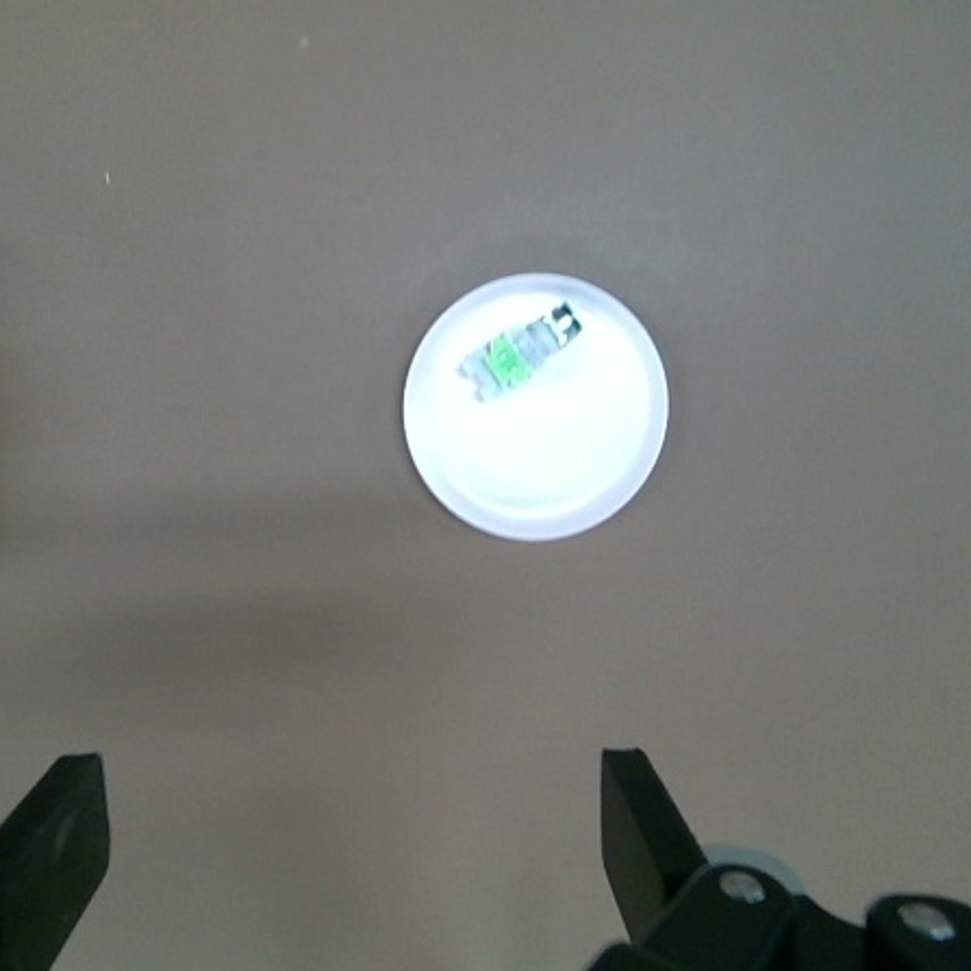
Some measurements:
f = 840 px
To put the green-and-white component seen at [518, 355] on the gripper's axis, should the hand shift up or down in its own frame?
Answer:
The gripper should go up.
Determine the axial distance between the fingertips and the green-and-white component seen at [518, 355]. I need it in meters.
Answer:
The green-and-white component seen at [518, 355]: 0.418 m.
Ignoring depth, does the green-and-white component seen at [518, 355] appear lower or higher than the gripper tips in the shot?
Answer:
In the shot, the green-and-white component seen at [518, 355] appears higher than the gripper tips.
